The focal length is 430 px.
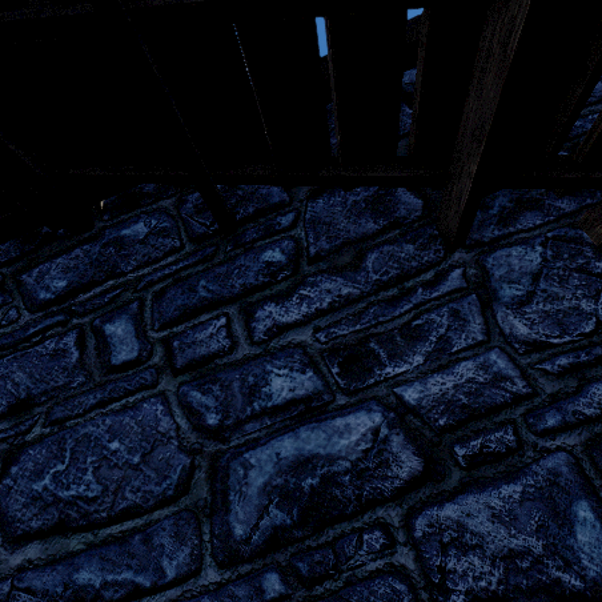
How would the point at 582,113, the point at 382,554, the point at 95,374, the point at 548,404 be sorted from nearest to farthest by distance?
the point at 382,554, the point at 548,404, the point at 95,374, the point at 582,113

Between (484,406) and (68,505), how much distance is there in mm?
2405

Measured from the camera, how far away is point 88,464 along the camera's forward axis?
2.48 meters

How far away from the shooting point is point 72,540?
2316mm

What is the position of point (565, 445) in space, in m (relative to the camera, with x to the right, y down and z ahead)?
(1.31, 0.72, 2.17)

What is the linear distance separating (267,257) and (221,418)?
1.09m

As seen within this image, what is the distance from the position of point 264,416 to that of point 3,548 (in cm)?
169

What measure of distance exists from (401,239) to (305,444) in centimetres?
141

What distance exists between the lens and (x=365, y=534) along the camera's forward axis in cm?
213

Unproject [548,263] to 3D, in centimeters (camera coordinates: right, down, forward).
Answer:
(144, -22, 257)

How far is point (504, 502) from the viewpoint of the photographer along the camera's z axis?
2.11m

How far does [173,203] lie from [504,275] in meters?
2.32

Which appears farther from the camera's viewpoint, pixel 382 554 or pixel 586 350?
pixel 586 350

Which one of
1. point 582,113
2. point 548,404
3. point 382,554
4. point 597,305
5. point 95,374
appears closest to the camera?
point 382,554

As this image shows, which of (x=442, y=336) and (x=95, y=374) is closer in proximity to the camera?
(x=442, y=336)

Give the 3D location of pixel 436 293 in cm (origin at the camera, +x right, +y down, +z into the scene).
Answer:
(80, -4, 259)

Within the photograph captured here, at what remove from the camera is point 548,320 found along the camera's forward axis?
2.43 meters

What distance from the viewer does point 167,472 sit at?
239 centimetres

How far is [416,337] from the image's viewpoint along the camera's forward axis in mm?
2503

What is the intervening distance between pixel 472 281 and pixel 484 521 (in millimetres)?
1288

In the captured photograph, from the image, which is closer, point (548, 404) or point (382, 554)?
point (382, 554)

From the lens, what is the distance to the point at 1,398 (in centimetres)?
274

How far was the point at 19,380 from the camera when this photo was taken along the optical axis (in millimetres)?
2778
